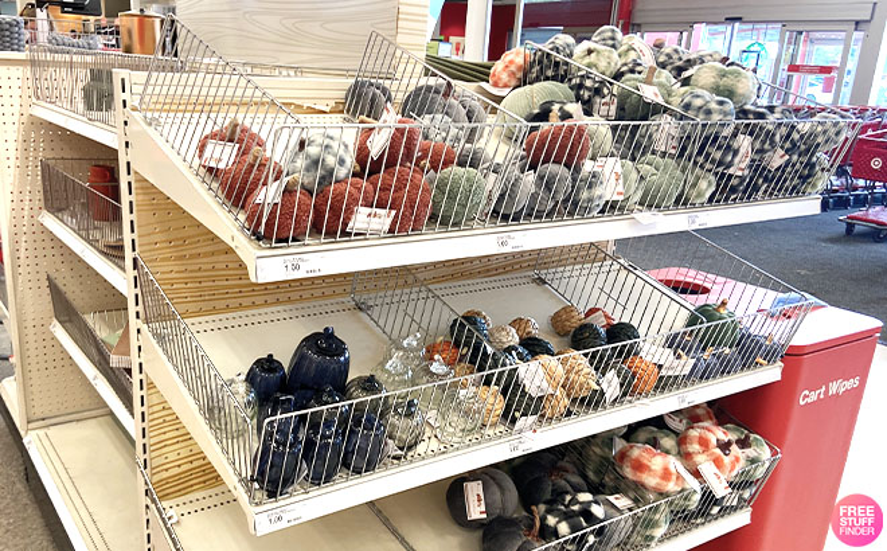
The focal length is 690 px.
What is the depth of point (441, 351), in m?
1.490
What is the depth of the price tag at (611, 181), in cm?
135.9
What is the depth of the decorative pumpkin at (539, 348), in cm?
156.3
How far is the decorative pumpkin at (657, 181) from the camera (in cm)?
146.6
